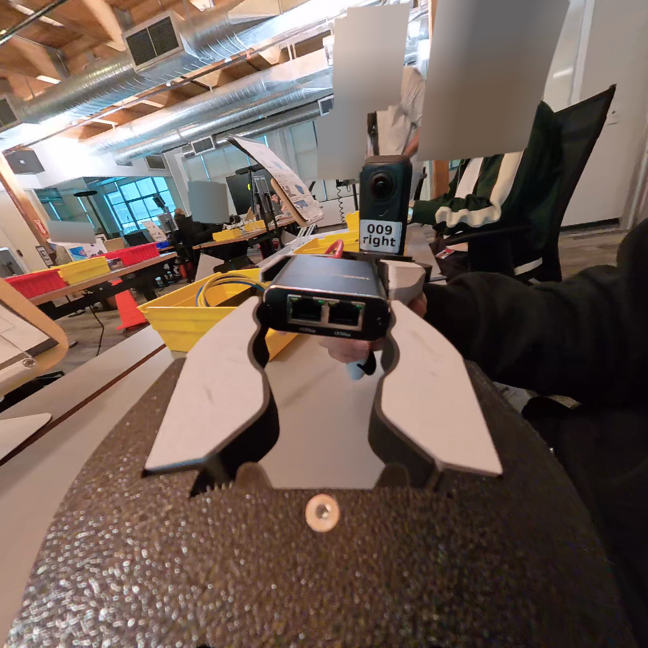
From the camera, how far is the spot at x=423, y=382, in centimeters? 8.1 centimeters.
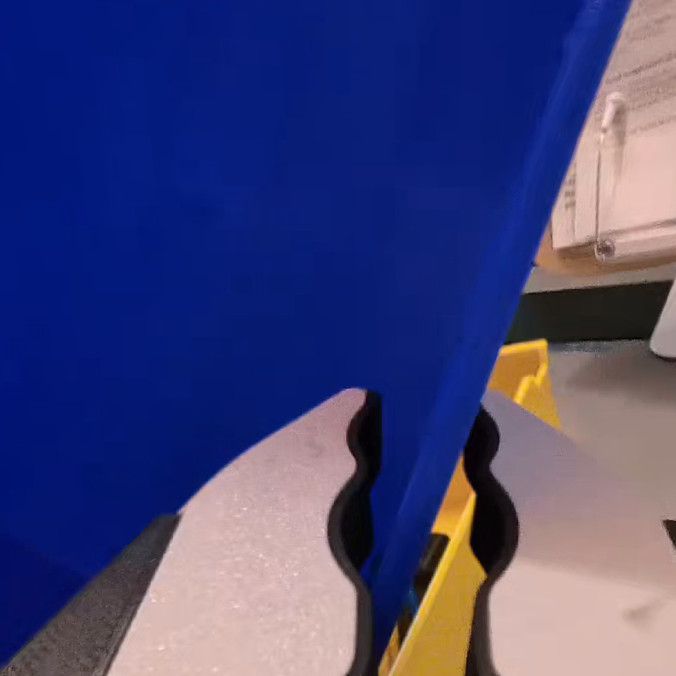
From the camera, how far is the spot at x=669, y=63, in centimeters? 41.0 centimeters.
